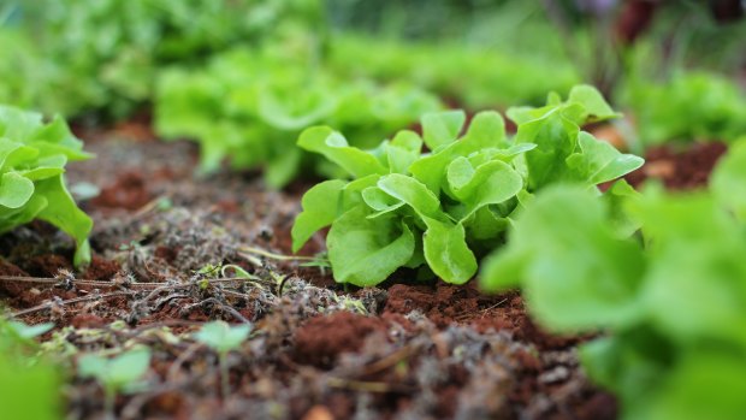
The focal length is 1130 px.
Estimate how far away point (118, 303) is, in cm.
70.3
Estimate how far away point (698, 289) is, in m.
0.479
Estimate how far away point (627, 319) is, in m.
0.497
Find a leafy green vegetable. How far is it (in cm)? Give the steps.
Location: (449, 187)
Edge pixels: (292, 237), (615, 114)
Apparent size = √((615 − 292)² + (237 − 114)²) = 346 px
Physical size ≈ 21.8 cm
Distance from the camera = focal length × physical size / apparent size = 1130 × 21.8 / 346 = 71.2 cm
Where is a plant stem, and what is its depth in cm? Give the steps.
Location: (224, 374)
Edge pixels: (223, 353), (224, 401)
Apparent size = √((224 − 223)² + (401 − 353)²) = 48 px
Physical size ≈ 2.4 cm
Distance from the camera = focal length × physical size / apparent size = 1130 × 2.4 / 48 = 56.5 cm
